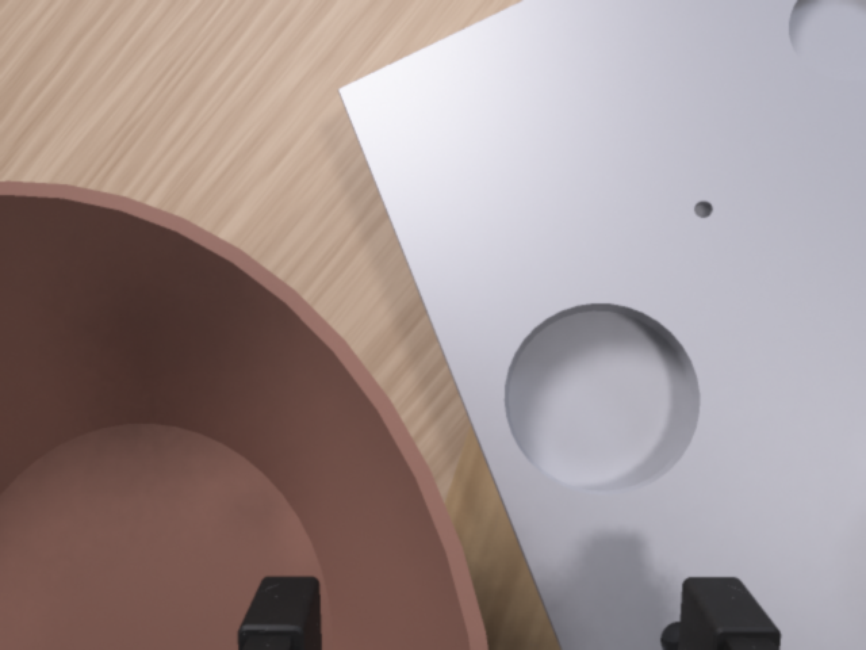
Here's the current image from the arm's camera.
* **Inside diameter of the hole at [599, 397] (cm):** 4.4
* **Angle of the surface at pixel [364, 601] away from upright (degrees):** 39
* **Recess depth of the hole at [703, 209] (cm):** 0.3
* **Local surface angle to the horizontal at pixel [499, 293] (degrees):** 0
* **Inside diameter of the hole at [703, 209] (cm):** 0.4
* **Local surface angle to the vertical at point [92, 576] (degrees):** 90
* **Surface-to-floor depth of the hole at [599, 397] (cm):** 1.1
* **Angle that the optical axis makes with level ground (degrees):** 76
